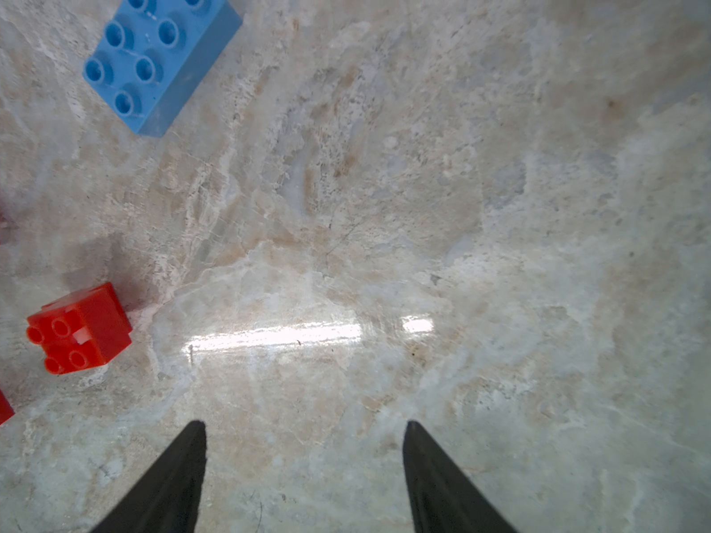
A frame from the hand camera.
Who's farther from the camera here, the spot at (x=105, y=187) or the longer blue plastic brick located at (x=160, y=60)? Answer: the spot at (x=105, y=187)
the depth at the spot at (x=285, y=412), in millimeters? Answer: around 182 millimeters
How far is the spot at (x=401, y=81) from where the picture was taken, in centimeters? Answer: around 13.3 centimeters
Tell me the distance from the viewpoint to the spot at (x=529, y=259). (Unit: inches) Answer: around 6.1 inches
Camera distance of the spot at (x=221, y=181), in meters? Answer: around 0.143 meters
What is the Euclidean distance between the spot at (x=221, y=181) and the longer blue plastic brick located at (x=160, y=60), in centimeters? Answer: around 5.1 centimeters
